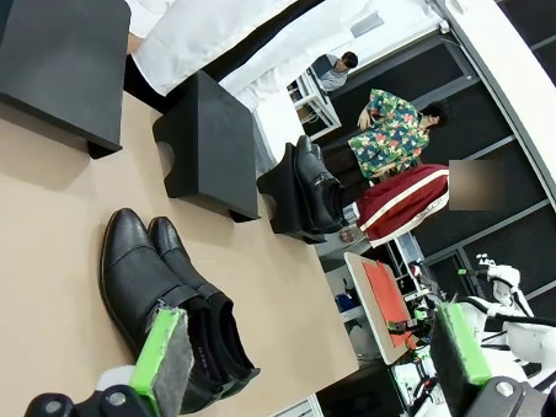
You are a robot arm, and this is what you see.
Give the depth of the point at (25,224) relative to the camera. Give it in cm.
44.3
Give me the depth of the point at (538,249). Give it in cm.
411.3
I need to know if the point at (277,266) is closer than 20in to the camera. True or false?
false
